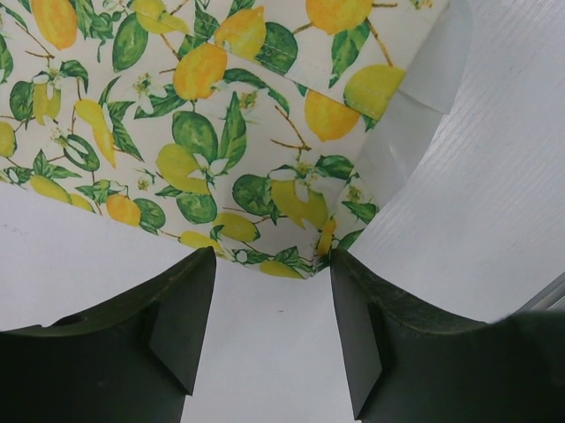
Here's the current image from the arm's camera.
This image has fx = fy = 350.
Prompt: How far does the camera sit from the spot at (155, 303)? [cm] Tell me briefly.
Response: 8.6 cm or so.

Prompt: How far does the camera sit from the spot at (117, 143)? [cm] Tell me briefly.
Response: 15.2 cm or so.

Prompt: How far does the camera sit from the spot at (253, 172)? [cm] Tell me briefly.
Response: 13.2 cm or so.

Prompt: How far does the camera sit from the spot at (515, 29)? [cm] Tell me briefly.
Response: 12.7 cm or so.

Prompt: How far does the camera sit from the spot at (136, 297)? [cm] Tell me briefly.
Response: 9.0 cm or so.

Prompt: How far does the camera sit from the spot at (103, 174)? [cm] Tell me briefly.
Response: 16.6 cm or so.

